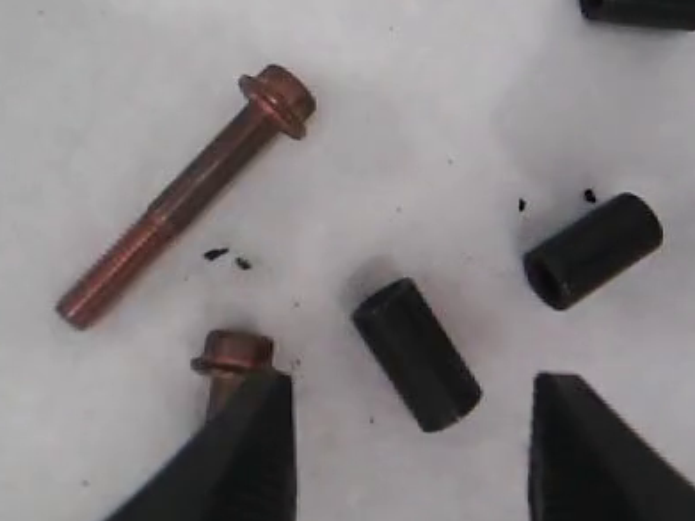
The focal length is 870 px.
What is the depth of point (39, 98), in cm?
19.9
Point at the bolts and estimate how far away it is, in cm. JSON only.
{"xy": [192, 212], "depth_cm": 20.0}
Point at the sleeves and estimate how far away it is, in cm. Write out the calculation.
Location: (416, 354)
Edge pixels: (375, 291), (458, 420)
Apparent size = √((458 − 375)² + (420 − 291)²) = 153 px
Actual size ≈ 3.6 cm
Depth = focal length × actual size ÷ apparent size = 870 × 3.6 ÷ 153 = 20.5 cm
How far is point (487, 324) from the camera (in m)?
0.230
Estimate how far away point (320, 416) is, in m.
0.213
